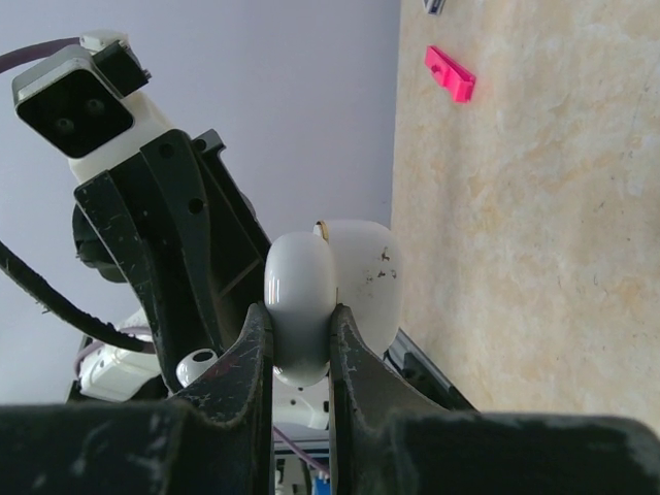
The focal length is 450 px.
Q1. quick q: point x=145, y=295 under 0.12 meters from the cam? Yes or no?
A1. No.

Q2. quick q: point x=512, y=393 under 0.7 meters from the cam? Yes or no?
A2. Yes.

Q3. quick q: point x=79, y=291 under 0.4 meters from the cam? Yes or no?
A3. No.

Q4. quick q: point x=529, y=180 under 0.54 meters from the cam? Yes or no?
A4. Yes.

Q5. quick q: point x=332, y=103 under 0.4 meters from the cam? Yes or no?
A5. No.

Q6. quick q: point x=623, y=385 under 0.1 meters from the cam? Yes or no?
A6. No.

